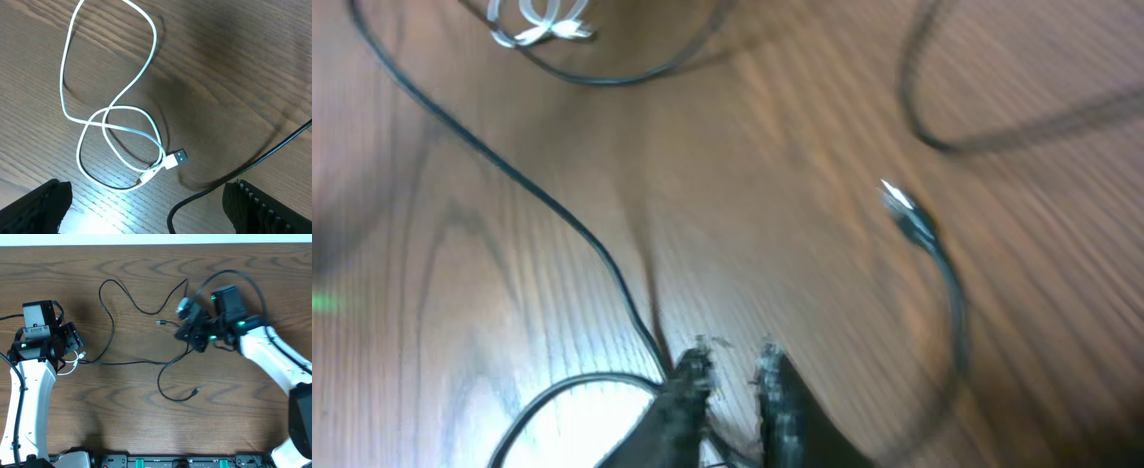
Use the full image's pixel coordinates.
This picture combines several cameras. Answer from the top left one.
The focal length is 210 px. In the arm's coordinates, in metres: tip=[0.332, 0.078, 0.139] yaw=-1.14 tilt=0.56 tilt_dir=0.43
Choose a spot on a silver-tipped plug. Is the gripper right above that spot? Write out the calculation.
Silver-tipped plug: pixel (176, 157)
Where the gripper would land: (147, 160)
Offset right in the image ≈ 0.033 m
Offset up in the image ≈ 0.005 m
Image right, in the arm's axes = (cos(yaw), sin(yaw)) = (cos(-1.14), sin(-1.14)) = (0.418, -0.909)
Image up, in the arm's axes = (-sin(yaw), cos(yaw)) = (0.909, 0.418)
Move = offset right × image right + offset up × image up = 0.033 × (0.418, -0.909) + 0.005 × (0.909, 0.418) = (0.018, -0.028) m
Target = tip + move = (0.332, 0.078) + (0.018, -0.028) = (0.350, 0.050) m
Distance to move = √(0.018² + (-0.028)²) = 0.033 m
Lined up (within 0.02 m)? 0.033 ≥ 0.02, so no
